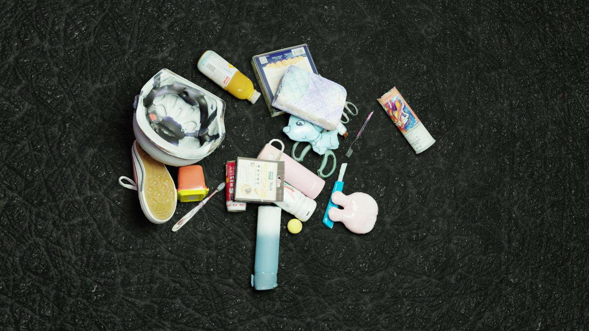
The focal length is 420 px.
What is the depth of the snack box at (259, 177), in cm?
110.1
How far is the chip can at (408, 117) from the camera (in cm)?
133.1
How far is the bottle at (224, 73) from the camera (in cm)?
118.4
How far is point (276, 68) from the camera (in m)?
1.228
